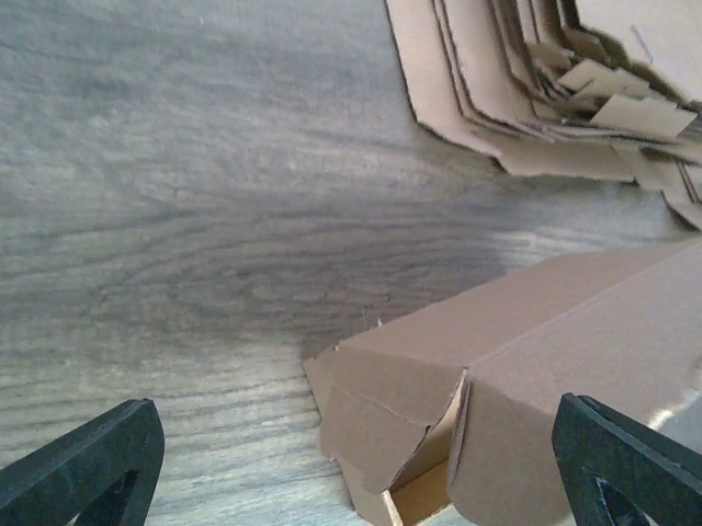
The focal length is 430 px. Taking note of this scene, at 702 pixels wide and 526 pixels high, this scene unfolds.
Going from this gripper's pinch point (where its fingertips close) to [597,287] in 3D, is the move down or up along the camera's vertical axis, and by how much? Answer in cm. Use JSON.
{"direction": "up", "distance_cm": 2.5}

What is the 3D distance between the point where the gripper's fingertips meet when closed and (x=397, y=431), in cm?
7.1

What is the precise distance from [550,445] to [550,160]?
0.327m

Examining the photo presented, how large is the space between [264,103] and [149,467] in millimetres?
267

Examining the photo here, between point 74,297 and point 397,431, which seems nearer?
point 397,431

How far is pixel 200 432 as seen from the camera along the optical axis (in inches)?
8.81

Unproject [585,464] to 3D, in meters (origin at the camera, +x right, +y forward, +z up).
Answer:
(0.045, 0.083, -0.038)

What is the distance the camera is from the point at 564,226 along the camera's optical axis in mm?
384

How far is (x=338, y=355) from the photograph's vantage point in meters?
0.202

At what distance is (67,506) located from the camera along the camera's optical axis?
0.066 metres

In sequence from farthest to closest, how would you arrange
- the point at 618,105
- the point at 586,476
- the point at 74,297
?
the point at 618,105 > the point at 74,297 > the point at 586,476

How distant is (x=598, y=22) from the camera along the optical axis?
1.208 ft

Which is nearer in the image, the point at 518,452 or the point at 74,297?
the point at 518,452

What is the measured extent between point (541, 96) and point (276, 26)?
0.787ft

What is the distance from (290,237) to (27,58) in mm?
185

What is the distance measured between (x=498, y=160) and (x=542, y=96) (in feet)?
0.249

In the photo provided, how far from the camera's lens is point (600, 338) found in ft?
0.504

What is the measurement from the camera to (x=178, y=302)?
0.240 metres

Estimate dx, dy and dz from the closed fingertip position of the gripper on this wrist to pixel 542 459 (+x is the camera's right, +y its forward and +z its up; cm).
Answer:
(4.9, 1.7, -1.6)

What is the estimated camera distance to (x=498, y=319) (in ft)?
0.617

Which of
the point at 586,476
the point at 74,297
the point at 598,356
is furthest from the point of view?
the point at 74,297

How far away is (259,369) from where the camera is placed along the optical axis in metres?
0.245

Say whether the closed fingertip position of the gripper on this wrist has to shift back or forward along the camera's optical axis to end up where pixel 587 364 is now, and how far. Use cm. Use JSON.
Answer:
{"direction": "forward", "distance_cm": 4.3}

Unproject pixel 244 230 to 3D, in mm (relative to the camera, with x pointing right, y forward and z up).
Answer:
(-70, 268, 23)

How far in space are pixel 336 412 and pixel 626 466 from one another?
0.463 feet

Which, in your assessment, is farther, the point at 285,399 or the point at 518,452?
the point at 285,399

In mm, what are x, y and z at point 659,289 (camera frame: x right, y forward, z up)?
(136, 191, -10)
